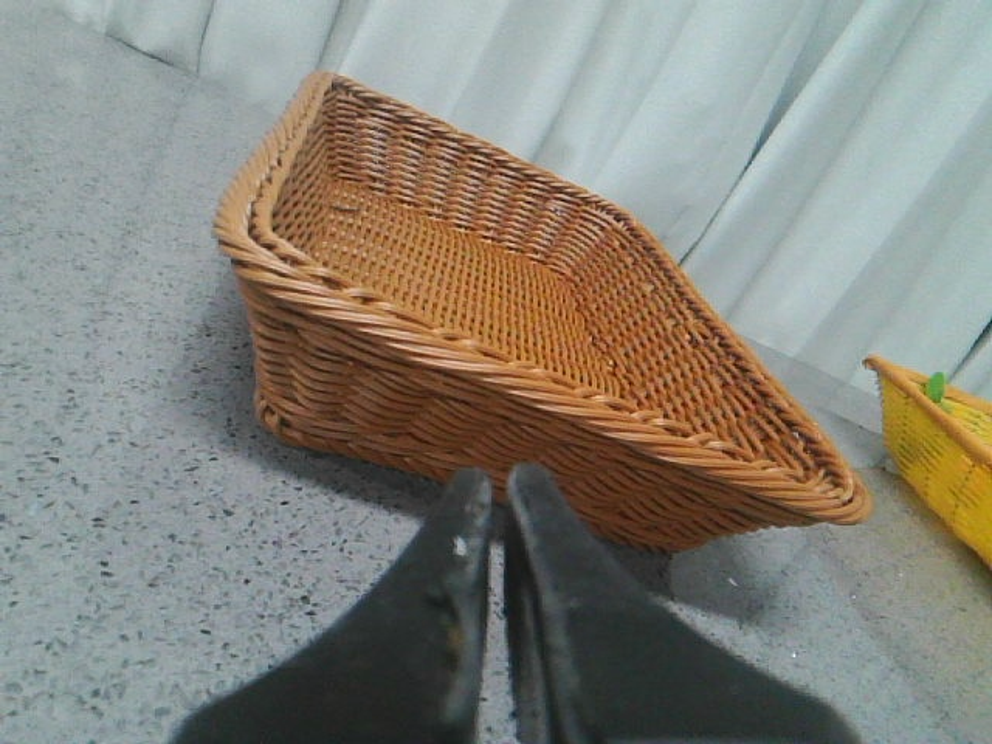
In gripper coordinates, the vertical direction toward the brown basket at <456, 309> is down.
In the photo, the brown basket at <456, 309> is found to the left of the gripper.
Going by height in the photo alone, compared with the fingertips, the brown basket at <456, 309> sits higher.
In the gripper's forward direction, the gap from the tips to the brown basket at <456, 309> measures 27.1 cm.
